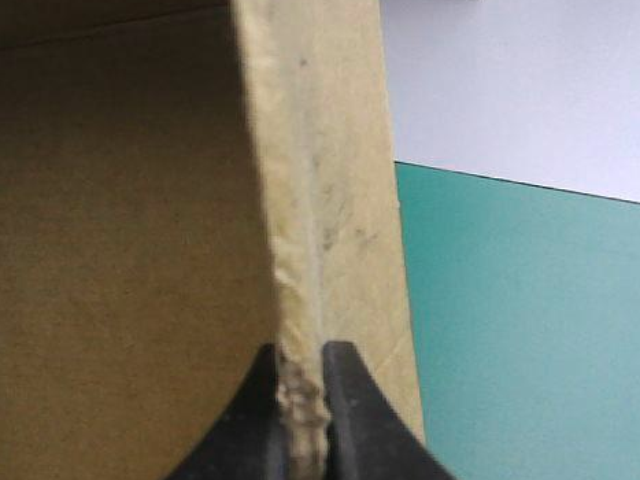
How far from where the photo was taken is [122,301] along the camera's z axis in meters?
0.251

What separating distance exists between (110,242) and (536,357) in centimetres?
36.1

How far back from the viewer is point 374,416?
9.3cm

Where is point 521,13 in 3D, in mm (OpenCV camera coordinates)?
(636, -718, 2145)

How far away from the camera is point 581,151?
5.774ft

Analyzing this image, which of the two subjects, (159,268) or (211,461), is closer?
(211,461)

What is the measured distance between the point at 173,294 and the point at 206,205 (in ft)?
0.119

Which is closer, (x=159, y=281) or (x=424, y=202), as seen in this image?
(x=159, y=281)

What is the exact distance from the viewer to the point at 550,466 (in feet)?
1.518

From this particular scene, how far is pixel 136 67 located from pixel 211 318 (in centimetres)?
9.0

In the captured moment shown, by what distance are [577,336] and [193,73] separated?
0.391 meters

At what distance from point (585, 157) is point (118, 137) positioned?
5.569 ft

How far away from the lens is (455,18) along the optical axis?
2.199 metres

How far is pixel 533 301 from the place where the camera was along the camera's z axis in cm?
53.4

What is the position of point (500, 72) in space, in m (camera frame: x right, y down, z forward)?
(0.532, -0.495, 1.999)

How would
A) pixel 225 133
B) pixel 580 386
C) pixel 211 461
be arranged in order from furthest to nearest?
1. pixel 580 386
2. pixel 225 133
3. pixel 211 461

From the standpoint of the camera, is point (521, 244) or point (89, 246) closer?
point (89, 246)

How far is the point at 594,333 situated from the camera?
0.508 meters

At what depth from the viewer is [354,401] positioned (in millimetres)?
97

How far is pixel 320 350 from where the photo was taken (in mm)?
101

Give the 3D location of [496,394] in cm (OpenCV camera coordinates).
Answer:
(12.7, 11.1, 49.8)

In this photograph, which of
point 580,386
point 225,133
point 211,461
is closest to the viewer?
point 211,461

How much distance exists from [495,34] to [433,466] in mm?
2195
